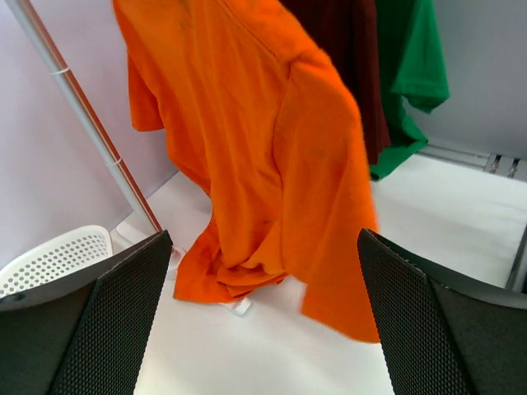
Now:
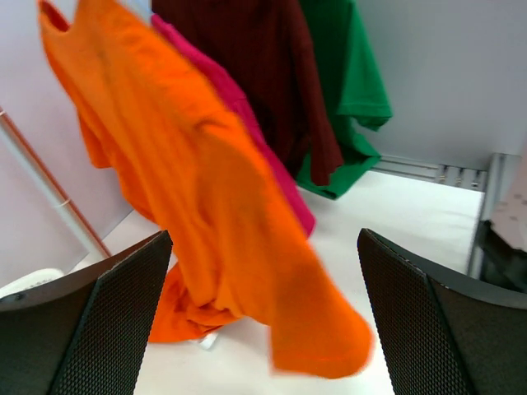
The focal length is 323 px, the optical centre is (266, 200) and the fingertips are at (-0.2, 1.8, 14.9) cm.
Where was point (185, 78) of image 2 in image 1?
[280, 15]
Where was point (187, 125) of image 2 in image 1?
[277, 64]
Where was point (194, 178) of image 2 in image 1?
[271, 123]
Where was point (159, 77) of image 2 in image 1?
[254, 14]
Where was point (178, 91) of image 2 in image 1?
[274, 28]
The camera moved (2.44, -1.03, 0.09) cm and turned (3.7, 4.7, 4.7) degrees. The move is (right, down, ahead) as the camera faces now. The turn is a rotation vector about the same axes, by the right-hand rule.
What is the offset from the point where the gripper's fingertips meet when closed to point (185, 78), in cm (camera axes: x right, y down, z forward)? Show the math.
Same point in image 1: (280, 15)
Lens distortion: small
Without the rotation = (280, 15) rotated by (-3.7, -4.7, -4.7) degrees = (240, 42)
Shift in x = 240 - 185 = 55 px
Pixels from centre = 240 - 266 = -26 px
Depth = (focal length · move right - pixels from centre · move ahead) / shift = (323 · 2.44 - (-26) · 0.09) / 55 = (788.12 - (-2.34)) / 55 = 790.46 / 55 = 14.4 cm
Right of the camera = (x - centre x) · depth / focal length = (185 - 266) · 14.4 / 323 = -3.6 cm
Down from the camera = (y - centre y) · depth / focal length = (78 - 200) · 14.4 / 323 = -5.4 cm
From the fingertips = (right, down, depth) - fingertips = (-3.6, -5.4, 14.4) - (-0.2, 1.8, 14.9) = (-3.4, -7.2, -0.5) cm
Would the fingertips close on that exact spot? no
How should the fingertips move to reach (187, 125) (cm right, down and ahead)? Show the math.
Same point in image 1: (277, 64)
Lens distortion: small
Without the rotation = (277, 64) rotated by (-3.7, -4.7, -4.7) degrees = (240, 88)
Shift in x = 240 - 187 = 53 px
Pixels from centre = 240 - 266 = -26 px
Depth = (focal length · move right - pixels from centre · move ahead) / shift = (323 · 2.44 - (-26) · 0.09) / 53 = (788.12 - (-2.34)) / 53 = 790.46 / 53 = 14.9 cm
Right of the camera = (x - centre x) · depth / focal length = (187 - 266) · 14.9 / 323 = -3.6 cm
Down from the camera = (y - centre y) · depth / focal length = (125 - 200) · 14.9 / 323 = -3.5 cm
From the fingertips = (right, down, depth) - fingertips = (-3.6, -3.5, 14.9) - (-0.2, 1.8, 14.9) = (-3.4, -5.3, 0.0) cm
Would the fingertips close on that exact spot? no
